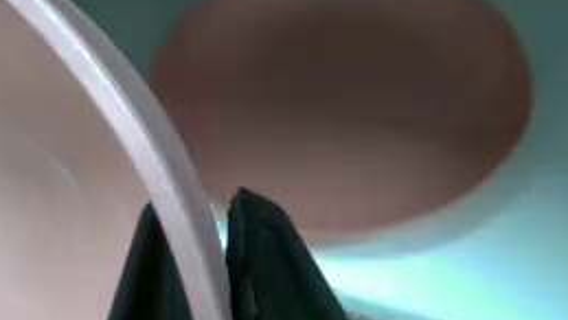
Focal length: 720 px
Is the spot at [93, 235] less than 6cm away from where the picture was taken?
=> no
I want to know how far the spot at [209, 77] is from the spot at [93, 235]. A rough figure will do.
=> 20cm
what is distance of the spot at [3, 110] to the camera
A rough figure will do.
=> 14cm
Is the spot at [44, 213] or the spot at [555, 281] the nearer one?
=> the spot at [44, 213]
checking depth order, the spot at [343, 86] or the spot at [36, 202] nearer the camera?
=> the spot at [36, 202]
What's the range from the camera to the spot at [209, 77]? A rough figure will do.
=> 33cm
